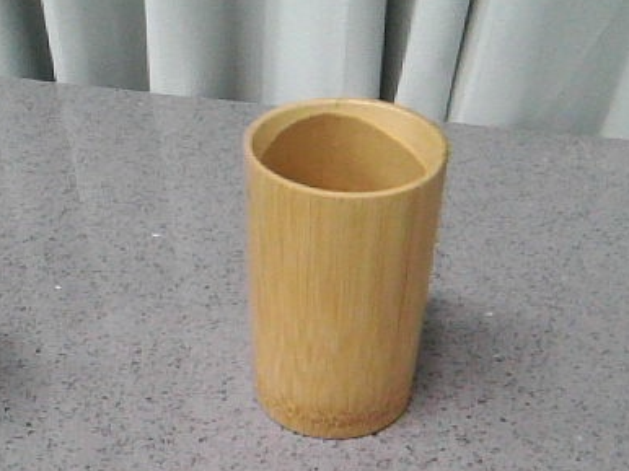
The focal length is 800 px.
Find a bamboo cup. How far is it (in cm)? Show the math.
Location: (344, 175)
Edges: (346, 100), (346, 437)
Size in pixels = 437 - 100 = 337 px
Real size ≈ 14.5 cm
Distance from the camera = focal length × real size / size in pixels = 800 × 14.5 / 337 = 34.4 cm
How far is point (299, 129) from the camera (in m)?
0.336
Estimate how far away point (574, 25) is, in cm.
56.6
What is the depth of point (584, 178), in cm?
54.0
